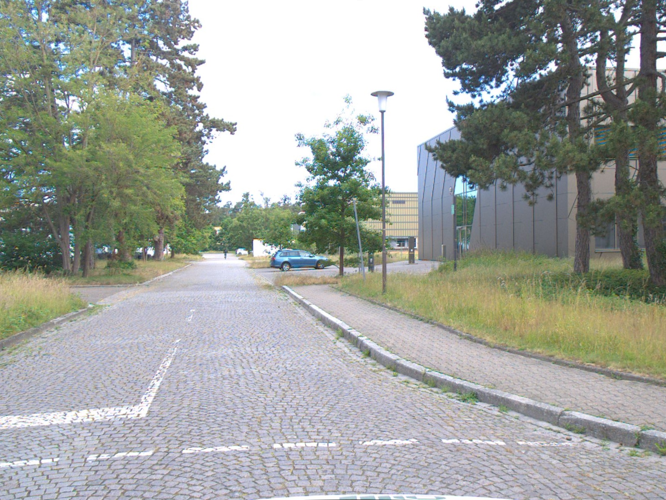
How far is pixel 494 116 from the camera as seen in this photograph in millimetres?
18701

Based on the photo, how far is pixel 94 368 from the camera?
31.0 ft

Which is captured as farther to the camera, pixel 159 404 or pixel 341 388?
pixel 341 388

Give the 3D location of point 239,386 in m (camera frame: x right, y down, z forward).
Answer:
(-1.07, 1.49, 7.74)

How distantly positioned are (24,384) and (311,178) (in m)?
20.7

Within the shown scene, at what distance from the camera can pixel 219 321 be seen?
48.9 feet

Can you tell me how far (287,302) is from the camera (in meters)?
21.0

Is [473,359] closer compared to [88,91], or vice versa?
[473,359]

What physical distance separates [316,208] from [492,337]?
61.6ft

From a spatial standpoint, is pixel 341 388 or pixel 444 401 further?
pixel 341 388

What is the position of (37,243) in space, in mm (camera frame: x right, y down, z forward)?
(-13865, -291, 32060)

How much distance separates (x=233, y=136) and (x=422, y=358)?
3791 centimetres

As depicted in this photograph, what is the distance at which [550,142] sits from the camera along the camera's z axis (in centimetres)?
1717

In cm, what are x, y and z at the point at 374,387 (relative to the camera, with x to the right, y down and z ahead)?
(49, 156, 797)

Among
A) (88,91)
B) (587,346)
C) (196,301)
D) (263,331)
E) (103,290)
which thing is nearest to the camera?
(587,346)

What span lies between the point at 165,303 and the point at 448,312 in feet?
34.9

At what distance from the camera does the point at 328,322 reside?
15.0m

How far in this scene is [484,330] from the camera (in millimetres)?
10889

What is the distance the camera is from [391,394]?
7509 millimetres

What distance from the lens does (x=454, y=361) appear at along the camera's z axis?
9.09 m

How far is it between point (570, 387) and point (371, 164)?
2345 cm

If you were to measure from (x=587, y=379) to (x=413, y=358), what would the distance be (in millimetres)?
2510

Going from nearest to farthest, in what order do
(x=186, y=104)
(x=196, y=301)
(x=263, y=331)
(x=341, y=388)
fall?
(x=341, y=388) → (x=263, y=331) → (x=196, y=301) → (x=186, y=104)
